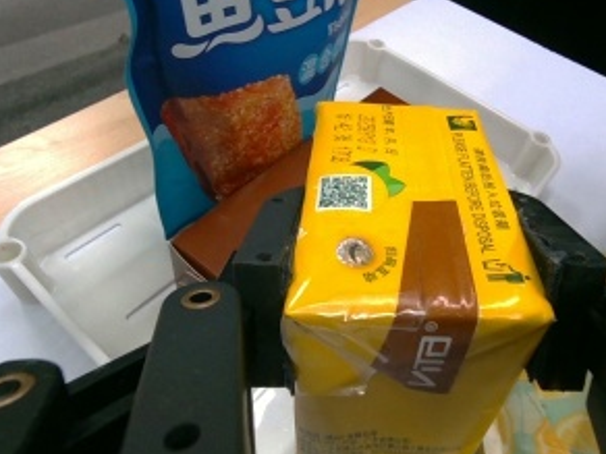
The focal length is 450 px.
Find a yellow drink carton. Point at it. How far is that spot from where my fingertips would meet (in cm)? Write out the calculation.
Where the fingertips would meet: pixel (392, 226), depth ≈ 11.2 cm
Yellow drink carton: pixel (411, 268), depth ≈ 7.6 cm
Forward = object depth − fingertip depth = 7.6 − 11.2 = -3.6 cm
Right of the fingertips ≈ 0.0 cm
Down from the fingertips ≈ 0.7 cm
Total distance = √(forward² + right² + down²) = √((-3.6)² + 0.0² + 0.7²) = 3.7 cm
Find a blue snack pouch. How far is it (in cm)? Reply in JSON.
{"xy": [225, 63], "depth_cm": 20.1}
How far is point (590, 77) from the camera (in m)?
0.50
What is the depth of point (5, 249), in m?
0.22
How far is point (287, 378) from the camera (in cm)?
8.3
